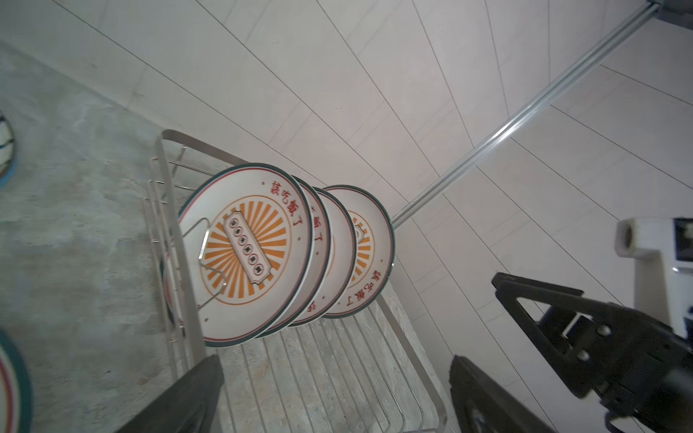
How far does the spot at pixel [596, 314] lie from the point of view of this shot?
170 millimetres.

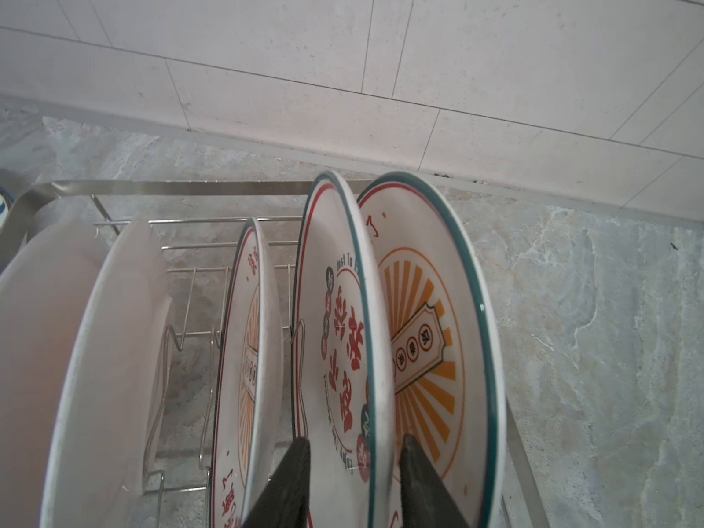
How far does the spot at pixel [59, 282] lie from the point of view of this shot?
130 millimetres.

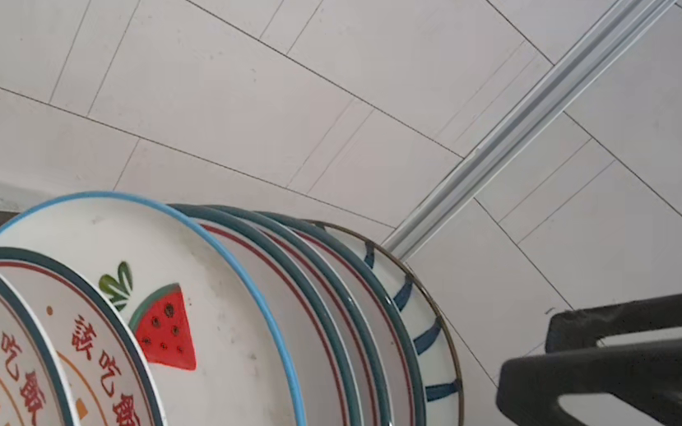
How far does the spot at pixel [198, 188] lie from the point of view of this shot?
620 millimetres.

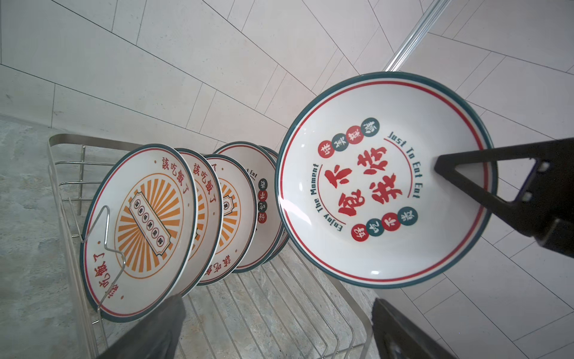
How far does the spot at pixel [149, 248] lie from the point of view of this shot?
223 millimetres.

